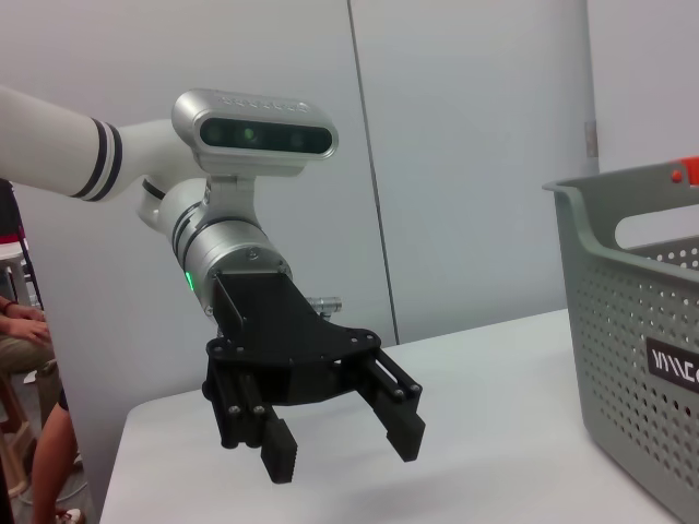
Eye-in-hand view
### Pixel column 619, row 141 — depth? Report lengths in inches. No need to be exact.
31 inches

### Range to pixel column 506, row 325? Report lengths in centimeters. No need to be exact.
82 centimeters

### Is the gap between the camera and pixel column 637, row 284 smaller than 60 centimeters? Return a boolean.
True

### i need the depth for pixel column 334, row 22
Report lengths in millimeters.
776 millimeters

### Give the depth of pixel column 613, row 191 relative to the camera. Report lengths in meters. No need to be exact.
0.52 meters

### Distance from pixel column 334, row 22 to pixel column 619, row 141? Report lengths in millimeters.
364 millimeters

